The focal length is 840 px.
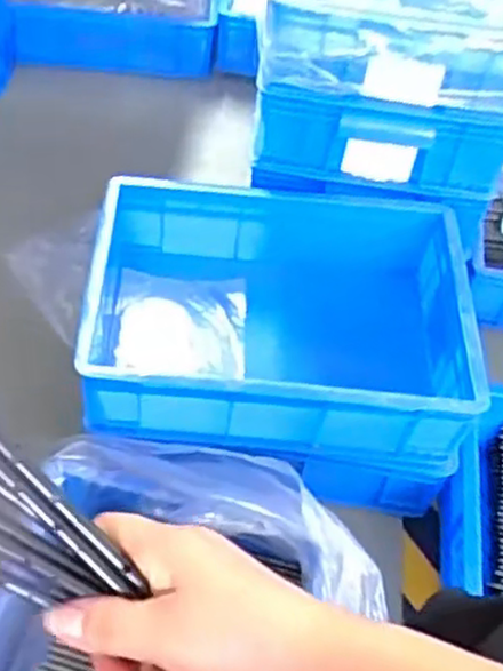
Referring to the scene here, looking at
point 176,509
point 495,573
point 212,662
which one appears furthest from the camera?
point 495,573

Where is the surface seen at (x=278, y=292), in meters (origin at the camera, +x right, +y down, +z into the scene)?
(0.032, -0.053, 1.067)

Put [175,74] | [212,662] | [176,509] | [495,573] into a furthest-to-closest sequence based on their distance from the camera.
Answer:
[175,74] → [495,573] → [176,509] → [212,662]

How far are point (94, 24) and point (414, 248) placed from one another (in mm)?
785

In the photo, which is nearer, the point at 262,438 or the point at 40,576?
the point at 40,576

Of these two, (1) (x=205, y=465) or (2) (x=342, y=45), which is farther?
(2) (x=342, y=45)

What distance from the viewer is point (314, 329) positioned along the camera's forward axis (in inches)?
41.44

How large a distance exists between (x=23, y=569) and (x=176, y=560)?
2.67 inches

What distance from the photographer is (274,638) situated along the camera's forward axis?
0.342m

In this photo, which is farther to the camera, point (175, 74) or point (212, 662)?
point (175, 74)

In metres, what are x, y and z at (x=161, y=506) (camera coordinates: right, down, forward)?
(-0.089, 0.171, 0.826)

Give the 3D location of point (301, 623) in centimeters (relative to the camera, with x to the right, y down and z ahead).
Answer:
(2.1, 12.0, 34.5)

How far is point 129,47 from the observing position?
1.548m

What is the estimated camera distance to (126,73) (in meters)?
1.569

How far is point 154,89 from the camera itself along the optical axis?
1565mm

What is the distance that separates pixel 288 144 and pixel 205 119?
0.498m

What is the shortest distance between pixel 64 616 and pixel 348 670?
12.1cm

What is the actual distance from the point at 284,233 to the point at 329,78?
7.37 inches

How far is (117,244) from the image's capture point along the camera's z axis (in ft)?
3.422

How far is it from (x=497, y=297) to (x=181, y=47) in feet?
2.445

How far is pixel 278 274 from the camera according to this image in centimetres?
107.5

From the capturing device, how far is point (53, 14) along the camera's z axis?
150.1 cm

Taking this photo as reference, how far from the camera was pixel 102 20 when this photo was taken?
152.5cm
